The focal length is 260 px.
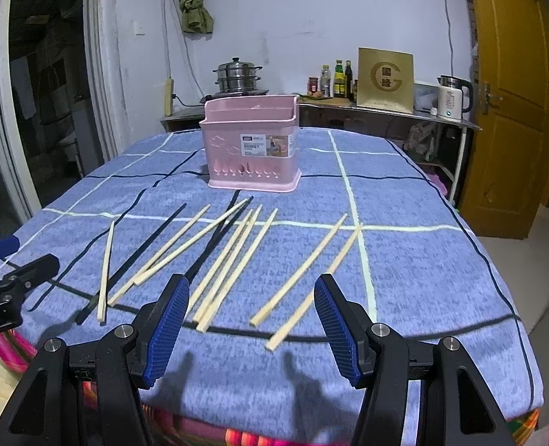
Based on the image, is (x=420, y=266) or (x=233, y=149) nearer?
(x=420, y=266)

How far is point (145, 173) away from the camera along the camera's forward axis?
48.7cm

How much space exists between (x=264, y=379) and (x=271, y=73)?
178.9 centimetres

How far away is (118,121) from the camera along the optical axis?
110.3cm

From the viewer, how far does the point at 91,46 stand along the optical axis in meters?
0.87

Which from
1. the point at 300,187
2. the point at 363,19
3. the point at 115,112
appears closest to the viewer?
the point at 300,187

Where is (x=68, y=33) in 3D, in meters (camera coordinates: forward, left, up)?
(1.524, 2.183, 2.079)

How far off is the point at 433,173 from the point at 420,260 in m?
1.52

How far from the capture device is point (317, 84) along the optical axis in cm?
149.5

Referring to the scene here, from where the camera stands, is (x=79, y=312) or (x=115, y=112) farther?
(x=115, y=112)

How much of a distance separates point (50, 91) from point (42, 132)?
622mm

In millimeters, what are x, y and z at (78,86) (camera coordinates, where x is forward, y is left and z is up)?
(1915, 2115, 1503)

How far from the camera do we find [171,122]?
140.7 centimetres

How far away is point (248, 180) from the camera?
39.7 centimetres

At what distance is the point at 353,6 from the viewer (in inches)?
45.83

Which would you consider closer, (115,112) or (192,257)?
(192,257)

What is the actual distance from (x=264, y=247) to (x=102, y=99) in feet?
4.43

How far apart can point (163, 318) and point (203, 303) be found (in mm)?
133

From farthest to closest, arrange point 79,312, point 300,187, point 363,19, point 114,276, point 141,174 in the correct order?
point 363,19, point 141,174, point 300,187, point 114,276, point 79,312

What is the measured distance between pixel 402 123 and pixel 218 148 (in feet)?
4.89

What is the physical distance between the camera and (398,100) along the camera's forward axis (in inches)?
42.34

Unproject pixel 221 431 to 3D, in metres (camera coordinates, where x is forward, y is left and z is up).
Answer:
(0.117, 0.028, -0.128)

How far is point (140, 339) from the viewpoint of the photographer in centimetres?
6.7
